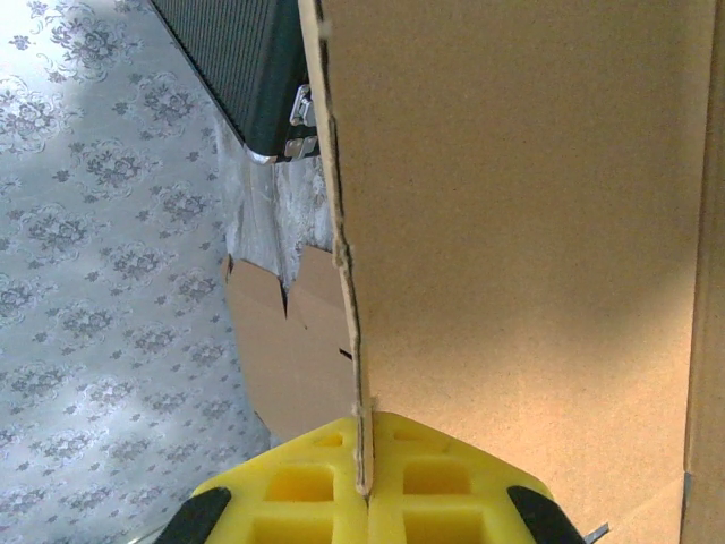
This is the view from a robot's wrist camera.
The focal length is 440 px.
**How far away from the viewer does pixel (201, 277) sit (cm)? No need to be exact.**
58

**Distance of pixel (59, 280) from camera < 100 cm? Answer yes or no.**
yes

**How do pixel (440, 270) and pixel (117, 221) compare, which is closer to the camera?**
pixel (440, 270)

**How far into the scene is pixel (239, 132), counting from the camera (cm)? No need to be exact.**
27

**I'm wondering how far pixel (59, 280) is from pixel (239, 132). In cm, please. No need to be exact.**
33

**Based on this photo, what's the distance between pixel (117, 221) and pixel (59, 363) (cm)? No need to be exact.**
18

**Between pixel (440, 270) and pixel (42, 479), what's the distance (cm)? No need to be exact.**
68

